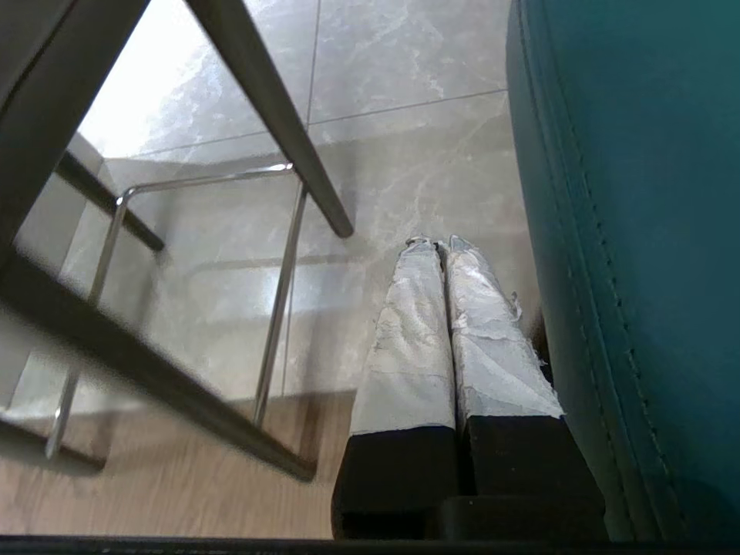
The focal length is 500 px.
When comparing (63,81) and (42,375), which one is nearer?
(63,81)

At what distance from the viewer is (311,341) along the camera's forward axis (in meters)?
0.83

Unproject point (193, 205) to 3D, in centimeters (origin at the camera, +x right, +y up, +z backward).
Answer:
(-35.7, 14.6, -104.1)

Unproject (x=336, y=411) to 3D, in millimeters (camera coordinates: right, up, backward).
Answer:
(-50, -204, -764)

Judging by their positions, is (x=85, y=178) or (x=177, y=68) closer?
(x=85, y=178)

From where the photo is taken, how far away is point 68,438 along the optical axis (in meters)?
0.83

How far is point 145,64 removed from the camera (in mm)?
1338

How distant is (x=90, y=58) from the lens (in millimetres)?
394

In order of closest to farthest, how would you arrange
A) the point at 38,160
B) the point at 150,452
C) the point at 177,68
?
the point at 38,160
the point at 150,452
the point at 177,68

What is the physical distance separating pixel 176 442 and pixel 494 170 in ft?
2.36

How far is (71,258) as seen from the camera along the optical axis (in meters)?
1.04

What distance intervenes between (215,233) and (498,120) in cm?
60.2

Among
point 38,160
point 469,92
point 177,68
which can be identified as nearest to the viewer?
point 38,160

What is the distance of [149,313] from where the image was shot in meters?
0.93

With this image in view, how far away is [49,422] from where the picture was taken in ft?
2.79

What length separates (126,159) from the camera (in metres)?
1.16

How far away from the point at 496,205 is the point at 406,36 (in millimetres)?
545

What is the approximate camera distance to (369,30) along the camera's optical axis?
1.22 metres

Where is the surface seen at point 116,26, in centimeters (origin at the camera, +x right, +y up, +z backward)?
(-20.5, 20.3, -41.7)

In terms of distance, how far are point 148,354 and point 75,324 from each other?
68 millimetres

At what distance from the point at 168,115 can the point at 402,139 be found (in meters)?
0.59

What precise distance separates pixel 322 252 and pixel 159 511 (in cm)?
48.0

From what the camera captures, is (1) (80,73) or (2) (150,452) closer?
(1) (80,73)
